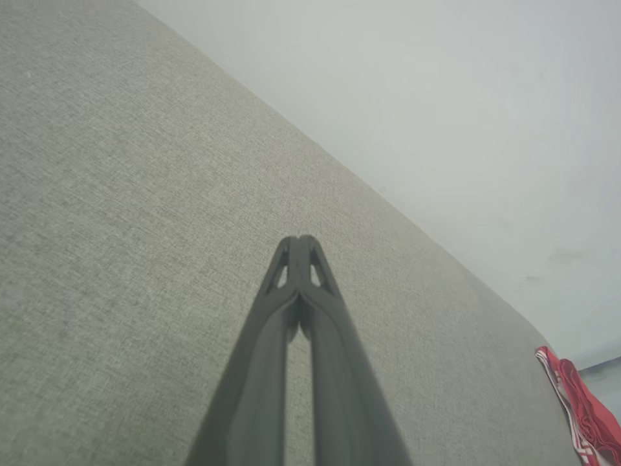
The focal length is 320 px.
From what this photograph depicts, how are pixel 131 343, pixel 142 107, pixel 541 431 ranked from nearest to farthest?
pixel 131 343
pixel 142 107
pixel 541 431

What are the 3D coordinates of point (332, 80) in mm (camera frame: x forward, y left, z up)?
(585, -43, 286)

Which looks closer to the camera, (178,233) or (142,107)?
(178,233)

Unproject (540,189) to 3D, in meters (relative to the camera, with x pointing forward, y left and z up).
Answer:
(0.665, -0.494, 0.094)

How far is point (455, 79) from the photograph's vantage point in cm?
55.8

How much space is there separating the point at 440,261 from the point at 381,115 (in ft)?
1.041

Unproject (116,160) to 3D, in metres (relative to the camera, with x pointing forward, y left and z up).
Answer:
(0.209, 0.129, 0.048)

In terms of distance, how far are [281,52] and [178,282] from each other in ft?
1.709

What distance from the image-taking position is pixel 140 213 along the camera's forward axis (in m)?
0.199

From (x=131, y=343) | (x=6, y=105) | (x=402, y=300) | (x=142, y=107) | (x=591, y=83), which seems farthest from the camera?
(x=591, y=83)

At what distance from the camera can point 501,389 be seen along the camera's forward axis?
354 mm

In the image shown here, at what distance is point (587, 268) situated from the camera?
0.775 m

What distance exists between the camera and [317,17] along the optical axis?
1.723 feet

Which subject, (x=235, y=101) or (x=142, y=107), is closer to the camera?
(x=142, y=107)

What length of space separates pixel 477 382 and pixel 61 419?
351 millimetres

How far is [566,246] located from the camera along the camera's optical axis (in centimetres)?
74.3

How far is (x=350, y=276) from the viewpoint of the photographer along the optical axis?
0.294 metres

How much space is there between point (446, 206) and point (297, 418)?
645 mm

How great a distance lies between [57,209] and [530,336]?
64.8cm

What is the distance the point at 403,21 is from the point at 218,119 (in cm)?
39.8

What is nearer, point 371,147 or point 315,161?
point 315,161

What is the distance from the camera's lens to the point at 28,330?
0.139 meters

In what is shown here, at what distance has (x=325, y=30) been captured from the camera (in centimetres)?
53.6
